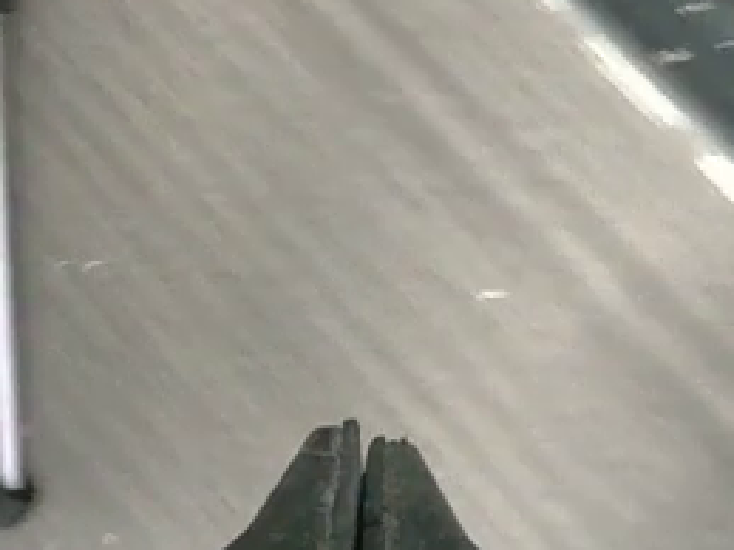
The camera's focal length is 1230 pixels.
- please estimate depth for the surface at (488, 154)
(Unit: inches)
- 8.4 inches
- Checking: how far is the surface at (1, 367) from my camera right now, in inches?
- 11.8 inches
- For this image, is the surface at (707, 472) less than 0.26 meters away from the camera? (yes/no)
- yes
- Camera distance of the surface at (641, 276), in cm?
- 20.3 centimeters
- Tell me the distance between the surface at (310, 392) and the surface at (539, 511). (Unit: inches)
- 2.1 inches
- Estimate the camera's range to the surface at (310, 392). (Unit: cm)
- 25.0 centimeters
